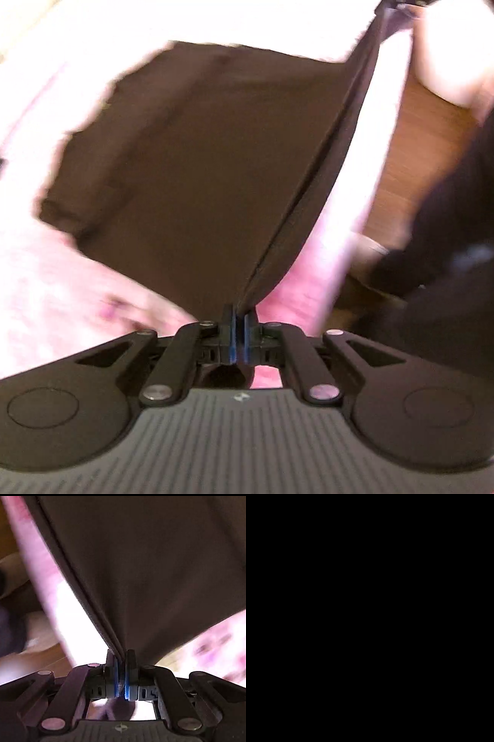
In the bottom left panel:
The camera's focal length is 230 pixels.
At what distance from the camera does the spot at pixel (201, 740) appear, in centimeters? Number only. 5.3
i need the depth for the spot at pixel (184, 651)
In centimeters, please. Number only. 32.8
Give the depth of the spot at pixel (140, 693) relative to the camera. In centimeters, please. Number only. 10.1
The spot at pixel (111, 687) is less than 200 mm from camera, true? yes
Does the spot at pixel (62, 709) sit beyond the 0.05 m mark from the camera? yes
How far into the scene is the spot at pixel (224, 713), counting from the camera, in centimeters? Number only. 6.2
